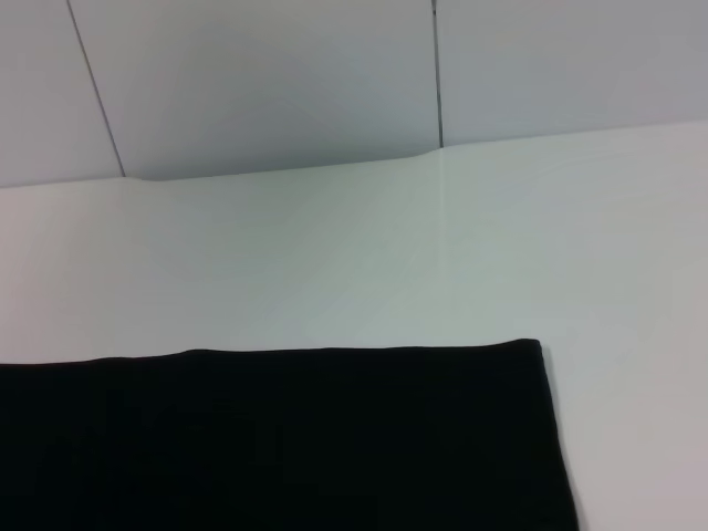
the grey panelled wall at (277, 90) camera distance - 75 centimetres.
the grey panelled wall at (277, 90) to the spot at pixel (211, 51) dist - 8 centimetres.
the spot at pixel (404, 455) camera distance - 38 centimetres.
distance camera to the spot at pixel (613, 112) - 76 centimetres.
